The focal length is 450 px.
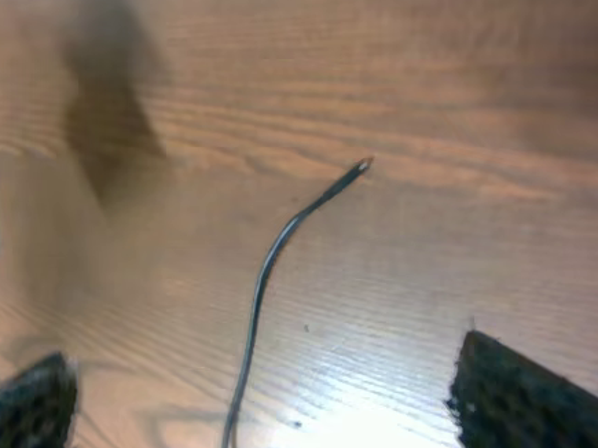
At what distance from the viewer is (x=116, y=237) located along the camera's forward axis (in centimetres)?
40.1

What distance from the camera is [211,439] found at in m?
0.338

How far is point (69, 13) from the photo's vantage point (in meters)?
0.466

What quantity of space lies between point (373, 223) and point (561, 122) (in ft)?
0.392

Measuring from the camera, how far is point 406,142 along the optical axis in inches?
11.82

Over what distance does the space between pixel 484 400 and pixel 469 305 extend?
19.9cm

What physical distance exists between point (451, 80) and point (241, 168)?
16.1cm

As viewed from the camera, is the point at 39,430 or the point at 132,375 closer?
the point at 39,430

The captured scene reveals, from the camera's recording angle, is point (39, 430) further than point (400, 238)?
No

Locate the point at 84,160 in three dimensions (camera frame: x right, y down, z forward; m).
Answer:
(-0.218, -0.065, 0.430)

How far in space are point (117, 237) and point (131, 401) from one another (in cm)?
14.7

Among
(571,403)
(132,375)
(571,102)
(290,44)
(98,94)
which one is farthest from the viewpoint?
(98,94)

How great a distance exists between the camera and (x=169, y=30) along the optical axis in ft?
1.309

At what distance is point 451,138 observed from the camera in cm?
28.9

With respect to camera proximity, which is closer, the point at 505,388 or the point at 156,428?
the point at 505,388

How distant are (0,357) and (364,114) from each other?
45.8 centimetres

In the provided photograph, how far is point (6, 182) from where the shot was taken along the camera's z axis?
1.590 ft

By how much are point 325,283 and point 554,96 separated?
0.580ft

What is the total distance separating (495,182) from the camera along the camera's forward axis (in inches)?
10.90

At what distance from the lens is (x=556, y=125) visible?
0.267 metres

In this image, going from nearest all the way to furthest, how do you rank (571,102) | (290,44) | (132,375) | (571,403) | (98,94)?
(571,403)
(571,102)
(290,44)
(132,375)
(98,94)

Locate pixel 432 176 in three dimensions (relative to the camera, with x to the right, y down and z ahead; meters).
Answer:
(0.083, -0.030, 0.292)

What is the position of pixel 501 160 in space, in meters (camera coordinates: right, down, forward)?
(0.118, -0.038, 0.277)
